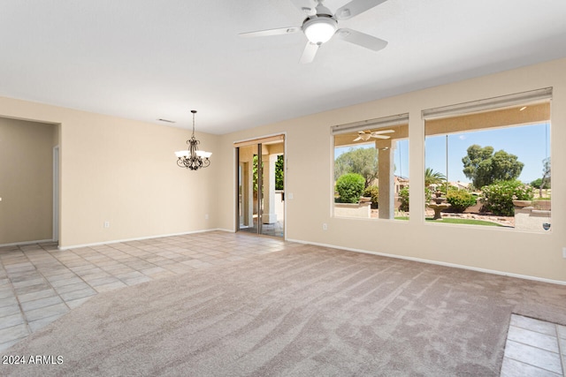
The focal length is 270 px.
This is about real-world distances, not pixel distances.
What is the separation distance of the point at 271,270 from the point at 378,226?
2059 millimetres

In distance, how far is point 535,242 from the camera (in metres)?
3.32

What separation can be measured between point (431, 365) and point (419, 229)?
9.13ft

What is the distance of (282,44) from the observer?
2.88 metres

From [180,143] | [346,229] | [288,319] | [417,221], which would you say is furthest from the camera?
[180,143]

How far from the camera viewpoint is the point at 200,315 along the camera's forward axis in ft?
7.80

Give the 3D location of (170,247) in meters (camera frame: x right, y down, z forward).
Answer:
(-2.17, 1.14, 5.23)

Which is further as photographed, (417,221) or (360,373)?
(417,221)

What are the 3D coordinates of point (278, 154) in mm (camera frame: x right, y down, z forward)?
(-144, -994, 8023)

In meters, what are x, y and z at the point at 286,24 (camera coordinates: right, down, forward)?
(0.03, -1.55, 2.55)

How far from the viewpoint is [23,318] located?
7.66ft

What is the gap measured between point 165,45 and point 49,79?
7.07ft

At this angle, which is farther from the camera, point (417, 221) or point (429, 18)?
point (417, 221)

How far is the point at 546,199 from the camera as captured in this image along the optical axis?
335 centimetres

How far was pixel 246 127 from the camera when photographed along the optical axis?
22.0 ft

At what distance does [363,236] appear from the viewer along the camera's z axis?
189 inches

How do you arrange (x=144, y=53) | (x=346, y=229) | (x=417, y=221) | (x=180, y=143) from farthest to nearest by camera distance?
(x=180, y=143) > (x=346, y=229) > (x=417, y=221) > (x=144, y=53)

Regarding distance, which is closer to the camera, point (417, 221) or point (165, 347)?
point (165, 347)

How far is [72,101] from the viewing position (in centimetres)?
470

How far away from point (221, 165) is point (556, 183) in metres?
6.61

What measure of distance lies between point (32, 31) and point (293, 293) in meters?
3.63

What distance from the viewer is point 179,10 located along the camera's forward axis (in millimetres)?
2307

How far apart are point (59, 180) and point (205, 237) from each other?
297 cm
